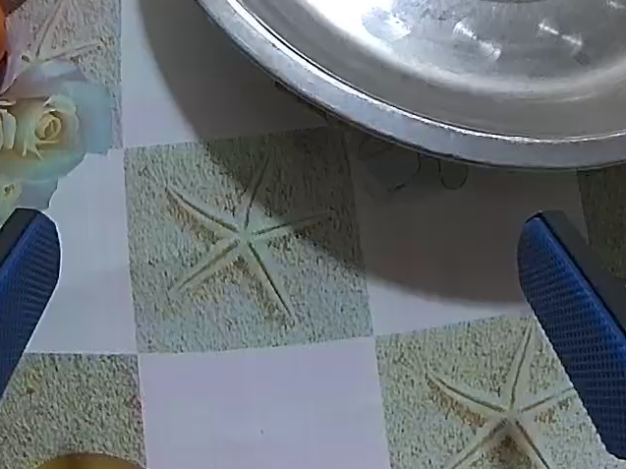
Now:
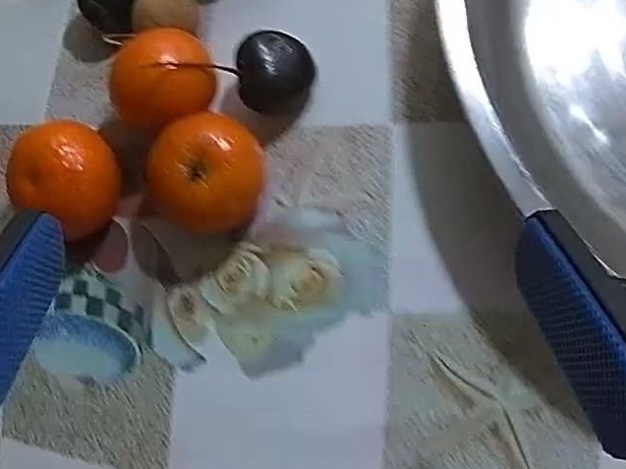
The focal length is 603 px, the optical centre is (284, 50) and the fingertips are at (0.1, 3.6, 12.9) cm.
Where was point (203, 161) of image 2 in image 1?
out of view
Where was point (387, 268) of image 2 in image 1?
[118, 106]
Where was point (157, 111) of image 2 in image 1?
out of view
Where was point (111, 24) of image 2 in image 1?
out of view
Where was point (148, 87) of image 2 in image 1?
out of view
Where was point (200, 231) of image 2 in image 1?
out of view
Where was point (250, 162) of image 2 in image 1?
out of view
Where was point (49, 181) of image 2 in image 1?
out of view
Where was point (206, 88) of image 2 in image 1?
out of view
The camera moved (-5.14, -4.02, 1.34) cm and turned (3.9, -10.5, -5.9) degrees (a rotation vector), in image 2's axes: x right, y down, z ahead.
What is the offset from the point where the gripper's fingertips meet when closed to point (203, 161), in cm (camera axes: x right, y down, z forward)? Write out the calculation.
Match in image 1: out of view, so can't triangulate
Depth ~ 17.4 cm
Right of the camera = (x - centre x) * depth / focal length = (203 - 284) * 17.4 / 603 = -2.3 cm
Down from the camera = (y - centre y) * depth / focal length = (161 - 50) * 17.4 / 603 = 3.2 cm
Offset = (right, down, depth) - fingertips = (-2.3, 3.2, 17.4) - (0.1, 3.6, 12.9) = (-2.4, -0.4, 4.5) cm
If I closed now, would that point be between the fingertips? no
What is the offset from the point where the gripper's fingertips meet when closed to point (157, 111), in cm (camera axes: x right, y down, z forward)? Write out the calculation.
Match in image 1: out of view, so can't triangulate
Depth ~ 18.6 cm
Right of the camera = (x - centre x) * depth / focal length = (157 - 284) * 18.6 / 603 = -3.9 cm
Down from the camera = (y - centre y) * depth / focal length = (111 - 50) * 18.6 / 603 = 1.9 cm
Offset = (right, down, depth) - fingertips = (-3.9, 1.9, 18.6) - (0.1, 3.6, 12.9) = (-4.0, -1.7, 5.7) cm
If I closed now, would that point be between the fingertips? no
